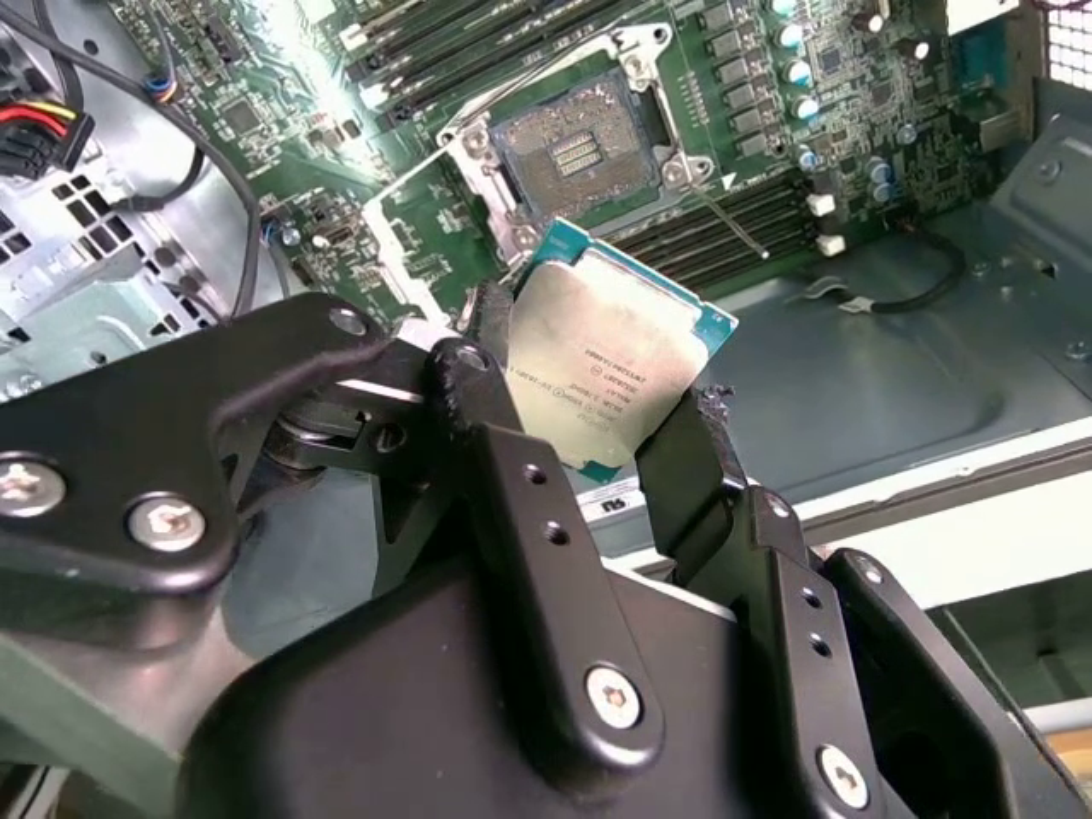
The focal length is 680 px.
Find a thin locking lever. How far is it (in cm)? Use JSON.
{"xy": [748, 238], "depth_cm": 30.5}
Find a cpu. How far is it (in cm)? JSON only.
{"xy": [621, 367], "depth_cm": 14.6}
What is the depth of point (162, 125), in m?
0.296
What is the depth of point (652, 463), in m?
0.151
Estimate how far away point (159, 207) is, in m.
0.312
